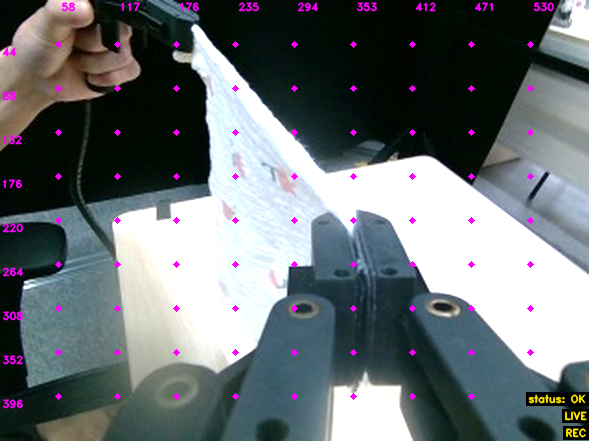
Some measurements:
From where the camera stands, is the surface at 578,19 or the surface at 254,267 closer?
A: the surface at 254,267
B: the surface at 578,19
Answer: A
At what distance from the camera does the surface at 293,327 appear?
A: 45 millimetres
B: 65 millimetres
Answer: B
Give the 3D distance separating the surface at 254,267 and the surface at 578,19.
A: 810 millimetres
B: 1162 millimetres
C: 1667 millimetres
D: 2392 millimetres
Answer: C
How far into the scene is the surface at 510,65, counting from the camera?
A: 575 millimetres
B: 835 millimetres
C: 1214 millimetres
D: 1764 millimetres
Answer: C
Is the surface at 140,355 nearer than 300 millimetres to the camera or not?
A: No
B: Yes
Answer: A
